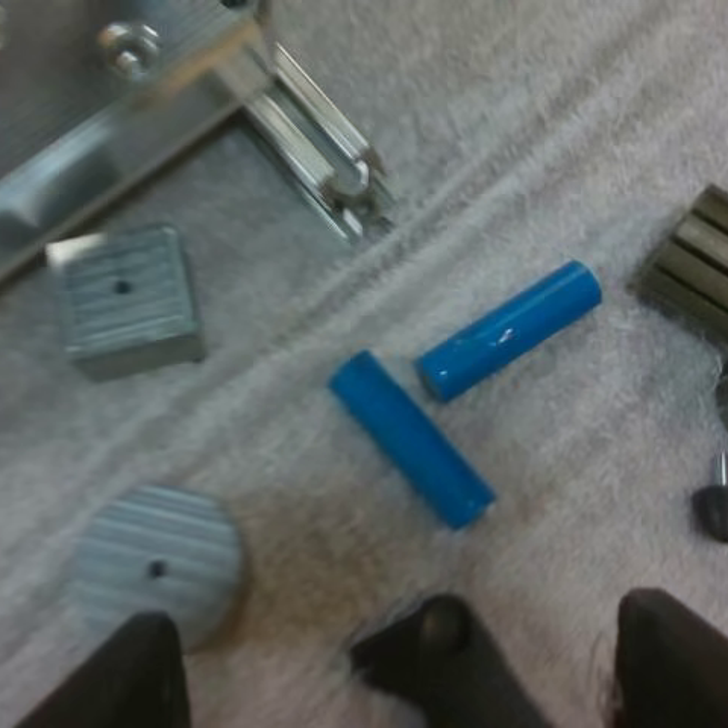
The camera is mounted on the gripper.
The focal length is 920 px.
Does the grey block at (129, 314) measure more than 0.03 m in width? (Y/N)
Answer: Y.
Is the grey block at (129, 314) down or up from the blue cylinder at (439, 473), going by the image?
Answer: Up.
Say right or left: which way should the grey block at (129, 314) move to be centred horizontally in this photo?
Answer: Right.
The blue cylinder is the target. Which way does the grey block at (129, 314) have to move in the image to reach it, right or left?
Answer: Right.
With fingers that open to 0.03 m, is the blue cylinder narrow enough for the gripper to close around it? (Y/N)
Answer: Y.
